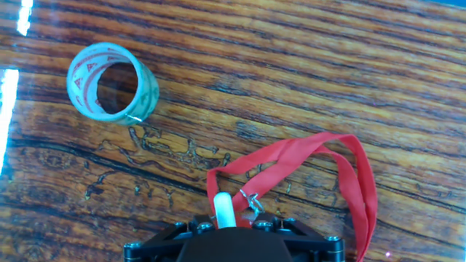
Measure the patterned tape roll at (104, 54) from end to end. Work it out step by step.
Actual size ≈ 8.4 cm
Opposite edges: (86, 115), (136, 59)
Size in the image = √((136 − 86)² + (115 − 59)²) = 75 px
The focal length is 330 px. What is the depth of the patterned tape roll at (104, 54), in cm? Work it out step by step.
Depth = focal length × actual size ÷ size in the image = 330 × 8.4 ÷ 75 = 37.0 cm
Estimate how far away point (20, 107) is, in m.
0.436
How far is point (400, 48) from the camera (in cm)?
41.4
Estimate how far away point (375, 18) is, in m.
0.418
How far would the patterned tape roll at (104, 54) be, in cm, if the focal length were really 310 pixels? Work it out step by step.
Depth = focal length × actual size ÷ size in the image = 310 × 8.4 ÷ 75 = 34.7 cm
